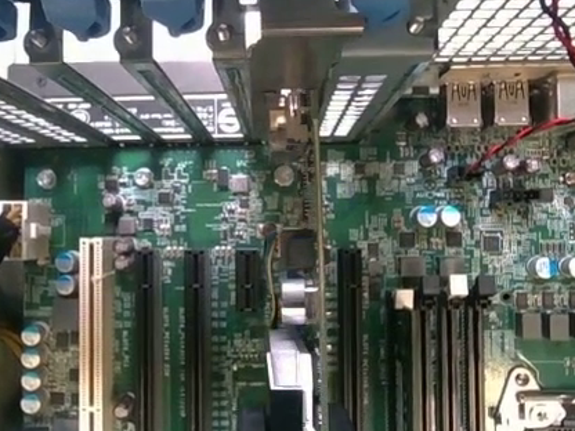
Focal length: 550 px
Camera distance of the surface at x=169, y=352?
about 0.222 meters
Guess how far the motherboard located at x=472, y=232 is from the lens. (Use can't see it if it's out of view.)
about 0.225 meters
